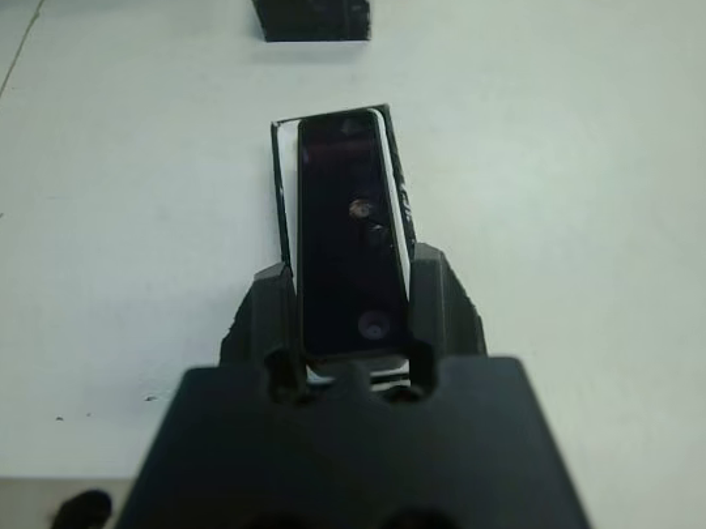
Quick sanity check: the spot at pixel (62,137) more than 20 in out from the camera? No
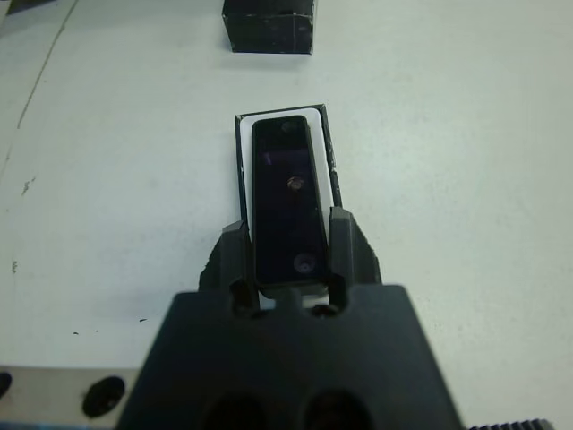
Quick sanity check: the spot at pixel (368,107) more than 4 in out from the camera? Yes
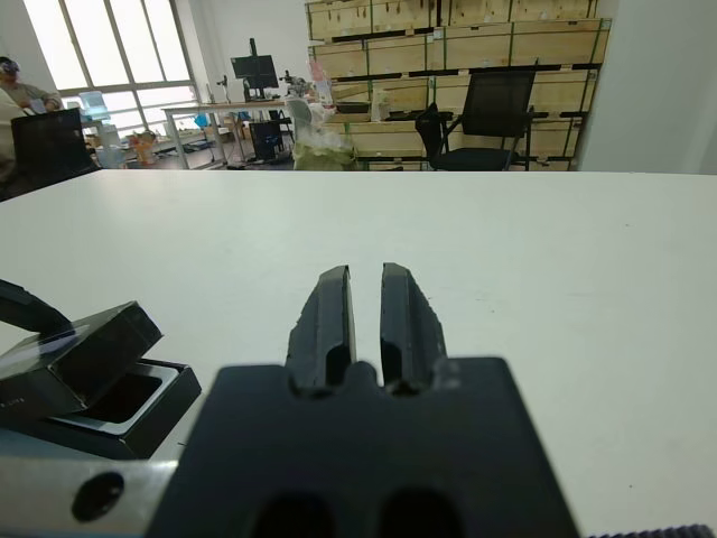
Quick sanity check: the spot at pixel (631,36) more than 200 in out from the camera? No
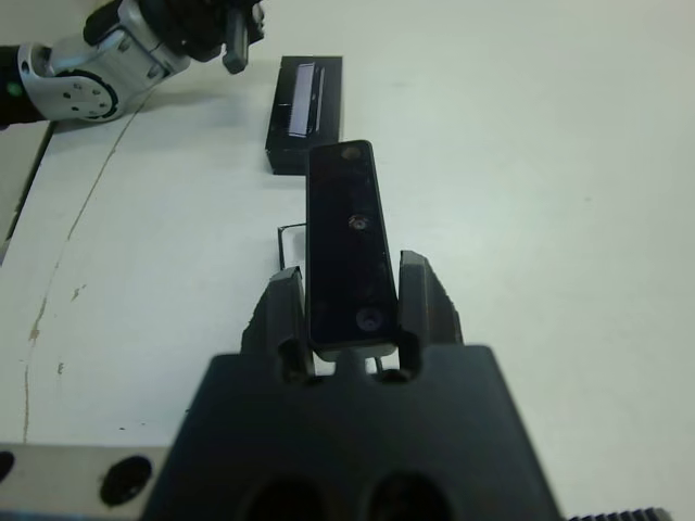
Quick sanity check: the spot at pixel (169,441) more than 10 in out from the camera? No
